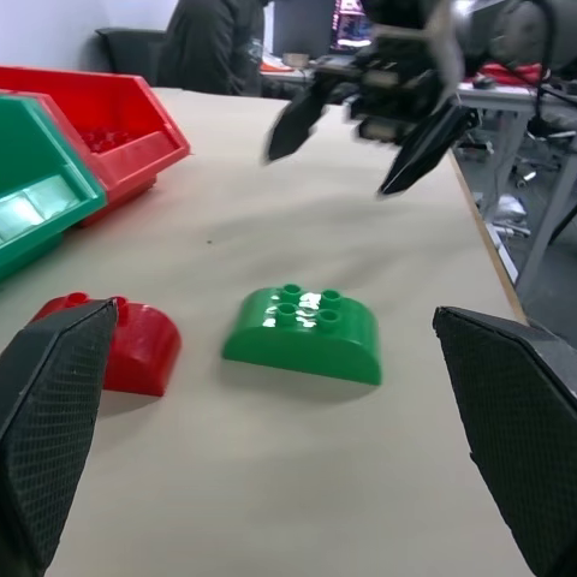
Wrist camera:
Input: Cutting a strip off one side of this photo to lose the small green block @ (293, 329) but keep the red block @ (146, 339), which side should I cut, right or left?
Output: right
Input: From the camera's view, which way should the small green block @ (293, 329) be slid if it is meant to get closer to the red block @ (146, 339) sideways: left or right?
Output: left
